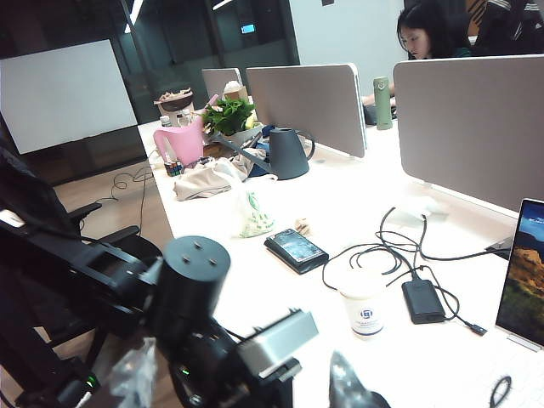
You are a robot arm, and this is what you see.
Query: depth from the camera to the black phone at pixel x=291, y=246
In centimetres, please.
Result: About 89.9 cm.
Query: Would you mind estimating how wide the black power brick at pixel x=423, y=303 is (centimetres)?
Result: roughly 5.2 cm
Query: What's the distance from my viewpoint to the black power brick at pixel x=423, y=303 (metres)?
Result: Somewhere near 0.637 m.
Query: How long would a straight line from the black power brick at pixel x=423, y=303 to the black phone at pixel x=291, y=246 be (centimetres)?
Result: It's about 33.9 cm.
